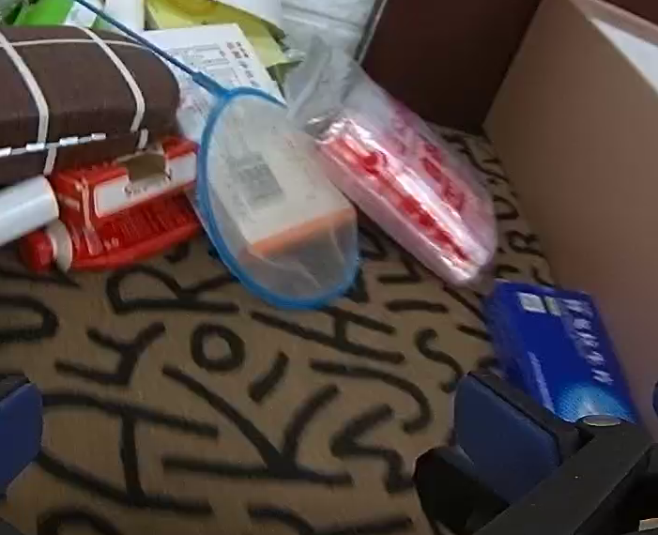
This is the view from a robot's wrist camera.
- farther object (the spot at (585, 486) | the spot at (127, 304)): the spot at (127, 304)
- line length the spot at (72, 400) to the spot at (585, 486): 178 mm
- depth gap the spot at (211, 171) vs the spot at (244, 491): 61 mm
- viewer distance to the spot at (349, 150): 309 mm
